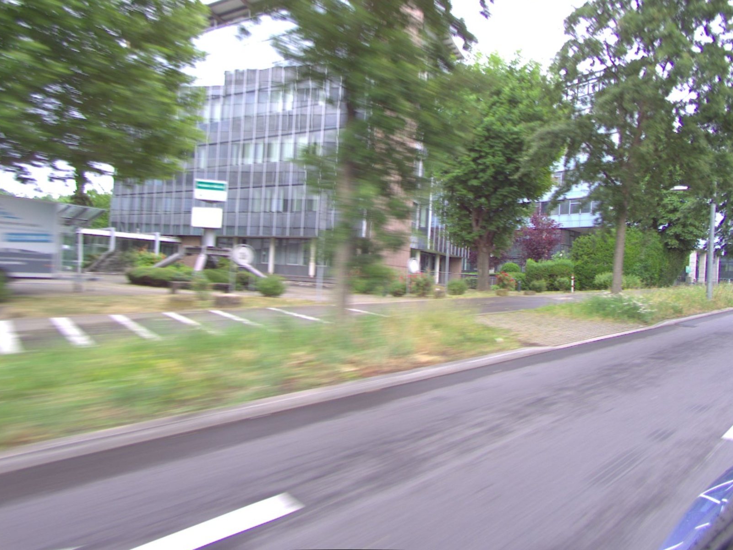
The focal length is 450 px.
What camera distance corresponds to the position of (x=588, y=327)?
38.7ft

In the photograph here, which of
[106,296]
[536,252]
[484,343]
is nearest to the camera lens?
[484,343]

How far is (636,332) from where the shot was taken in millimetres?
11706

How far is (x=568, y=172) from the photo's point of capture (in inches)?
630

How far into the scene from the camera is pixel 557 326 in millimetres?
11602

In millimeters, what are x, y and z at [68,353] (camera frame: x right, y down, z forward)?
(-3916, 992, 5833)

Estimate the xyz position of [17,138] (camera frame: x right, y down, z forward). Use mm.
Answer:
(-6775, -2552, 8541)

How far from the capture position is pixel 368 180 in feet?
22.6

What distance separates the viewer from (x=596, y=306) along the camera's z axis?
14.8m

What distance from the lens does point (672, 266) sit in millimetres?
38428

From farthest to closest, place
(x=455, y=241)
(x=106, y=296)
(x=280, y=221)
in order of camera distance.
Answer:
(x=280, y=221)
(x=455, y=241)
(x=106, y=296)

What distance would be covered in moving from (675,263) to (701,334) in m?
32.5

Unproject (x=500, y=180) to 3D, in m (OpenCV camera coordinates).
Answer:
(6.50, -4.43, 22.34)

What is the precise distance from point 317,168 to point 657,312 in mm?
12459

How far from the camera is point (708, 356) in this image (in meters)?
8.47

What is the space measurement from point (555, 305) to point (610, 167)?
5.21 metres

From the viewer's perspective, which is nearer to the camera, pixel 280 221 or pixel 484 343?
pixel 484 343

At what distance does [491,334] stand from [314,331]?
3988mm

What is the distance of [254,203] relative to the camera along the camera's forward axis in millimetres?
34430

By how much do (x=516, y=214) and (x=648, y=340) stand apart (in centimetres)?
1598

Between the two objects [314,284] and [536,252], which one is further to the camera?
[536,252]

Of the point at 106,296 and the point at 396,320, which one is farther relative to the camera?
the point at 106,296

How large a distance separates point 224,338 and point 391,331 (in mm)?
2761
